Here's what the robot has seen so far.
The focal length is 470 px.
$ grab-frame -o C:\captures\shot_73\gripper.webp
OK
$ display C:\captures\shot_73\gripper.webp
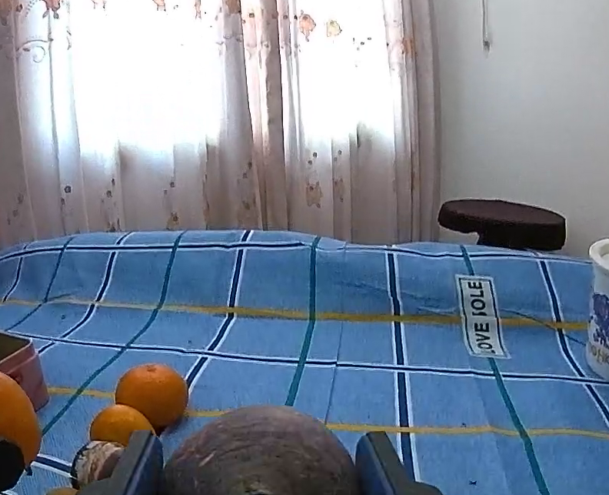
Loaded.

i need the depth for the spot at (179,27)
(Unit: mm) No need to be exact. 1316
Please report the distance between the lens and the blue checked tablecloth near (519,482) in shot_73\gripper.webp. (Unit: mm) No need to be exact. 212
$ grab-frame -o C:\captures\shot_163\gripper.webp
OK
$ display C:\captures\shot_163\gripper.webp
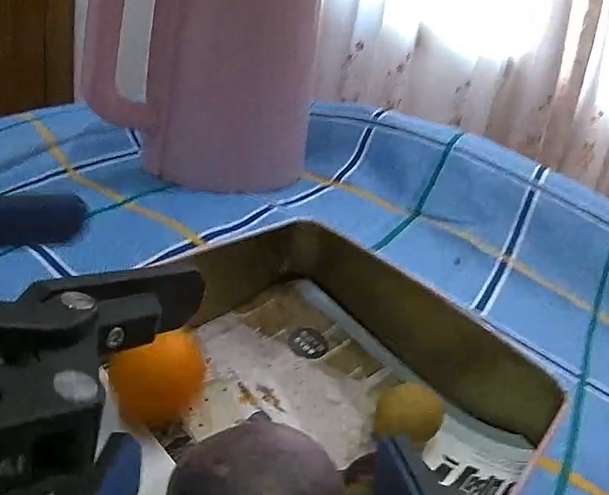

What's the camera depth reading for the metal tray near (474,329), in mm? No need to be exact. 179
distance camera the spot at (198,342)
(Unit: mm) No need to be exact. 205
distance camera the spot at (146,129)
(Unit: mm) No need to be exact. 339
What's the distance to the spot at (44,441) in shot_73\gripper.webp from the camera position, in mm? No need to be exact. 246
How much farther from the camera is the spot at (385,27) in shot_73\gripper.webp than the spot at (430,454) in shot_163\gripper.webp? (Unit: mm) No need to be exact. 1919
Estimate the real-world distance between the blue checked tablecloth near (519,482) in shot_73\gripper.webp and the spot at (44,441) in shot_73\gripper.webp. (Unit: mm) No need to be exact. 285
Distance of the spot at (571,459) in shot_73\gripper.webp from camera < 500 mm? Yes
